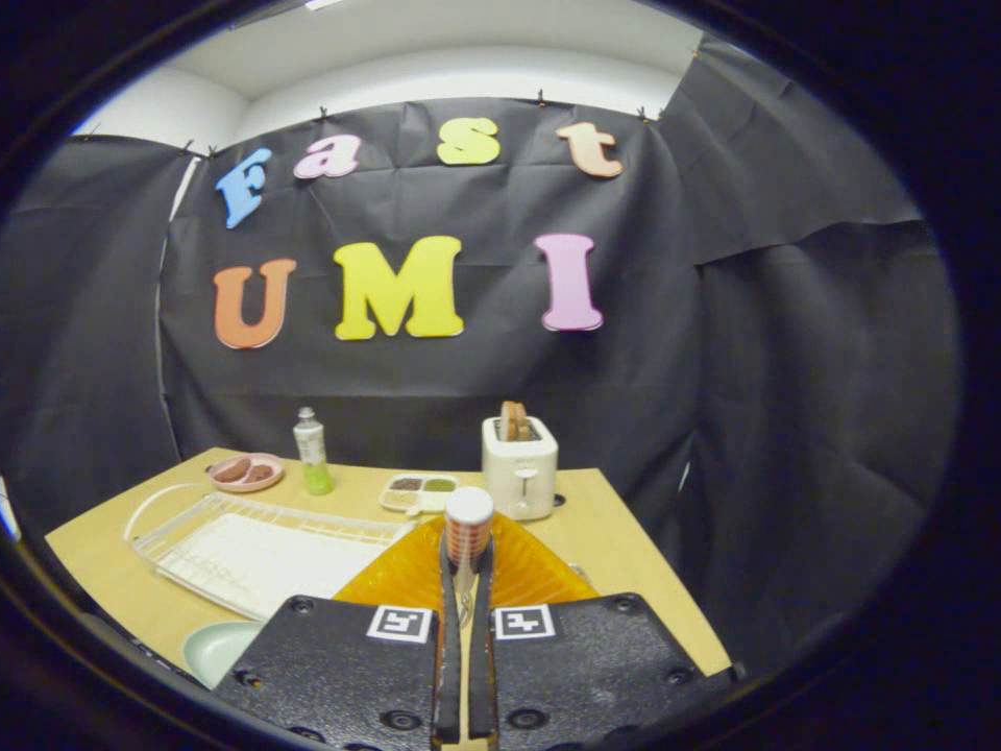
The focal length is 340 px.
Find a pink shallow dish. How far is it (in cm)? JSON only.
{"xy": [267, 460], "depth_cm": 76.1}
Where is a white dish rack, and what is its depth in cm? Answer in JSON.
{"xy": [248, 551], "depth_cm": 39.3}
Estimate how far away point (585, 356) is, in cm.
79.5
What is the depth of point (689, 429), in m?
0.762
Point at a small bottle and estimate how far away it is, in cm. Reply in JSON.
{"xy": [309, 431], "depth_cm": 61.8}
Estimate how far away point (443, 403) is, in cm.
82.6
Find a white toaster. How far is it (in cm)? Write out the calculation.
Location: (517, 460)
Endpoints: (482, 469), (556, 467)
Span in the image = sqrt((556 - 482)^2 + (469 - 467)^2) = 74 px
Actual span ≈ 12.8 cm
Distance from the camera = focal length * actual span / span in the image = 340 * 12.8 / 74 = 58.8 cm
